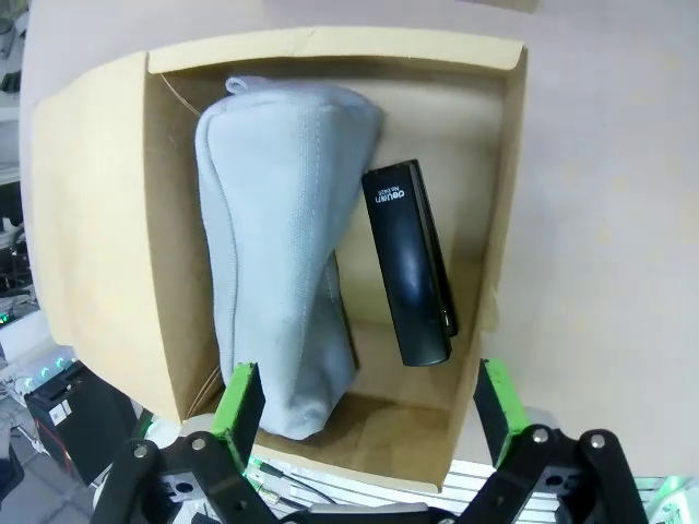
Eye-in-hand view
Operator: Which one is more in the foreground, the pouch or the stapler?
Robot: the pouch
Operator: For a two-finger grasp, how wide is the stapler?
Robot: 3.8 centimetres
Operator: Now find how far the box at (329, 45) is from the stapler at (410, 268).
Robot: 13.0 centimetres
